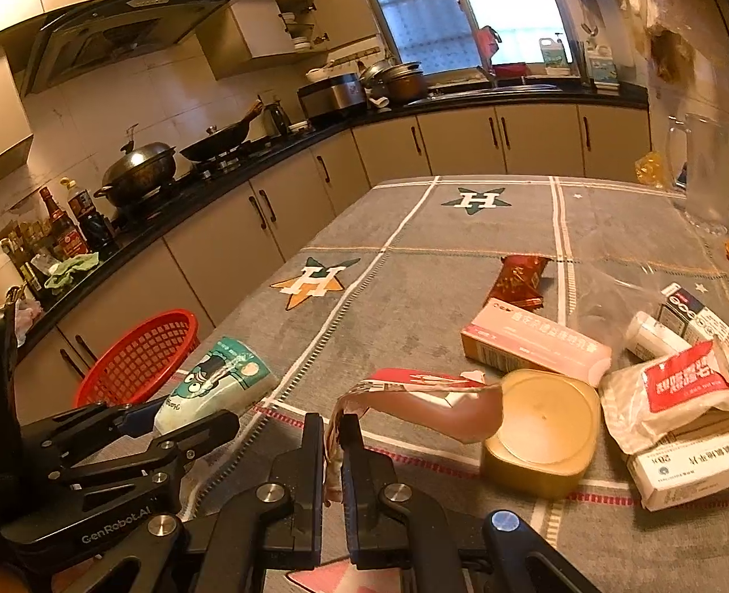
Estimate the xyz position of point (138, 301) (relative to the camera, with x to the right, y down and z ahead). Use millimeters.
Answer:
(-603, 1, 794)

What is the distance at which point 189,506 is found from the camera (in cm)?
18.0

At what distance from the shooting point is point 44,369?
55.3 cm

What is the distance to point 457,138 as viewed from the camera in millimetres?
1414

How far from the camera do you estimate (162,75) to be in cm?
120.6

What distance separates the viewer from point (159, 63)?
1.17 metres

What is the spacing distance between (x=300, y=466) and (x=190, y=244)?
1.00 metres

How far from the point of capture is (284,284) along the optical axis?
0.41 metres

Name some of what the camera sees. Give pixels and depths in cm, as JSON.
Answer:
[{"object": "torn red wrapper", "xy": [422, 400], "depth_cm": 11.5}]

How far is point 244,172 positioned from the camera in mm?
1090

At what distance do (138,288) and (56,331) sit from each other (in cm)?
26.0

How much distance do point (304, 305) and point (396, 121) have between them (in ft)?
4.65

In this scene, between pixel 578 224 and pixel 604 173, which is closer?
pixel 578 224

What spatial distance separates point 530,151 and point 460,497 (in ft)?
4.92

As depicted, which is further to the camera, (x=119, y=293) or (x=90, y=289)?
(x=119, y=293)

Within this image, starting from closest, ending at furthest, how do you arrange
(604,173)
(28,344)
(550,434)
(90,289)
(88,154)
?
(550,434) < (28,344) < (90,289) < (88,154) < (604,173)

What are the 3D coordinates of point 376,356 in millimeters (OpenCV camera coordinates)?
(9, 47, 271)

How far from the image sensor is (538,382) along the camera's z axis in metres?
0.18
